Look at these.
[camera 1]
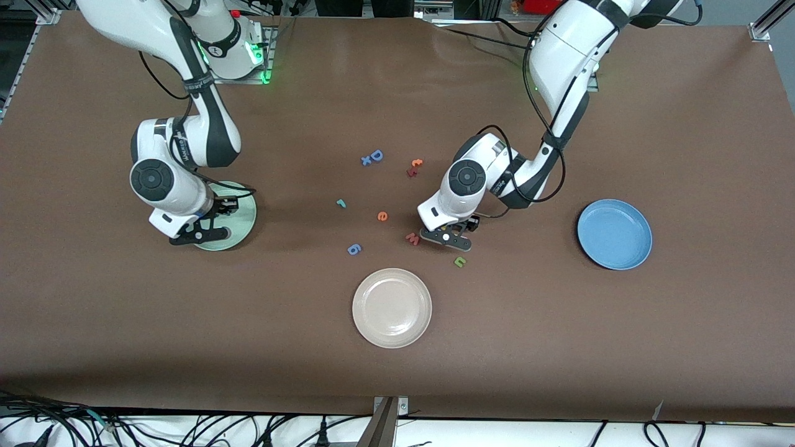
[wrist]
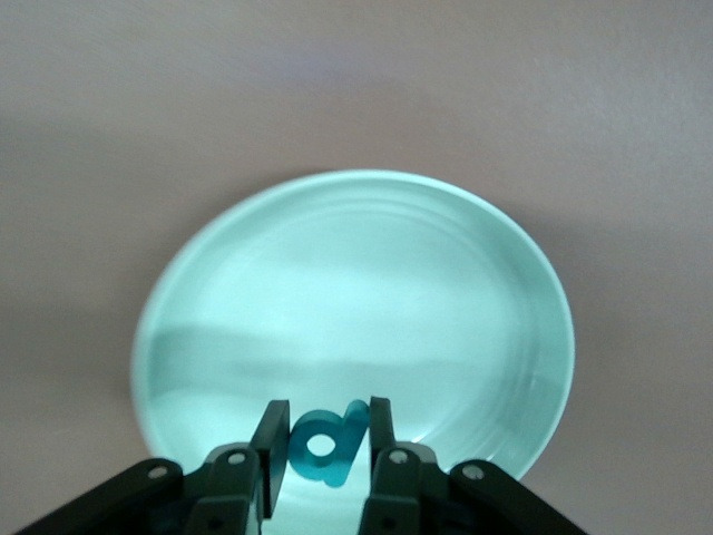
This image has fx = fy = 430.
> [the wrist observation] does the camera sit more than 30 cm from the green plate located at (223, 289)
no
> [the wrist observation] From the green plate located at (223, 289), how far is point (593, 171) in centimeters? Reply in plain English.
The green plate located at (223, 289) and point (593, 171) are 18.0 cm apart.
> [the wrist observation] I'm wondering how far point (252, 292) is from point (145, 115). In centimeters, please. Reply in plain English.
A string stretched from point (145, 115) to point (252, 292) would measure 8.7 cm.
